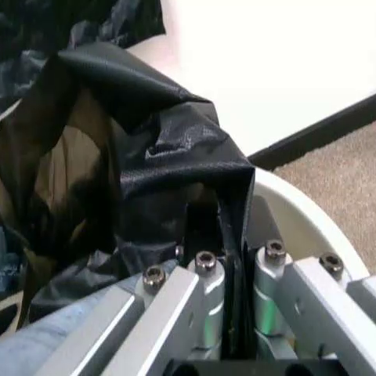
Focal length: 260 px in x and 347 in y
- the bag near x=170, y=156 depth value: 4.7 in
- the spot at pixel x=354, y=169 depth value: 18.9 in
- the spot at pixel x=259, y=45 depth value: 15.5 in
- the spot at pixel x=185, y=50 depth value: 14.8 in
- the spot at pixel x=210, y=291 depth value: 3.3 in
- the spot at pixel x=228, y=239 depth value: 4.1 in
